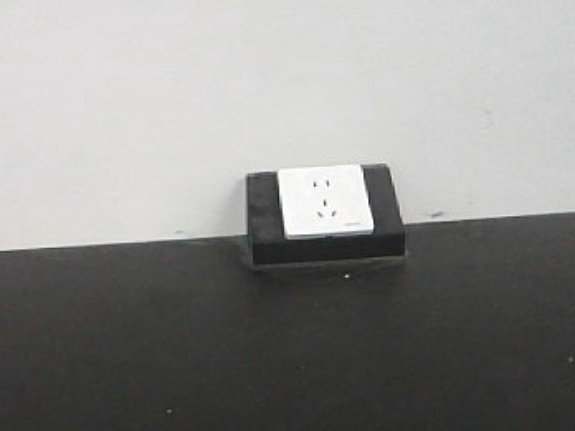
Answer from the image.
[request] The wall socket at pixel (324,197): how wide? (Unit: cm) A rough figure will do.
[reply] 8
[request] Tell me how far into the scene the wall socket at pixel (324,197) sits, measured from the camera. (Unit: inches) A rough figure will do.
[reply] 32
